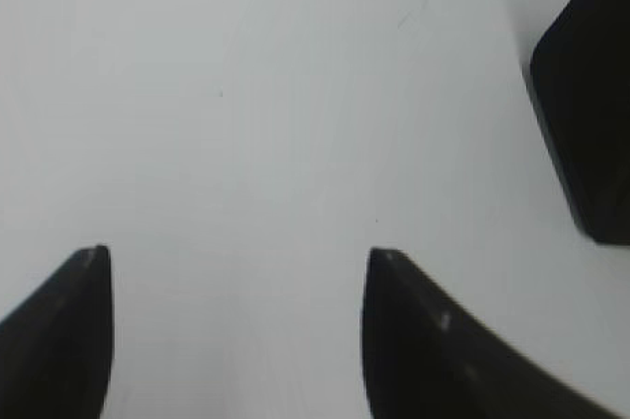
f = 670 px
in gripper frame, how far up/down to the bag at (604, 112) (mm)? 47 mm down
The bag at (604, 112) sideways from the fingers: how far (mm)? 195 mm right
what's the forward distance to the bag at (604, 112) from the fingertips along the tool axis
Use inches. 9.2 in
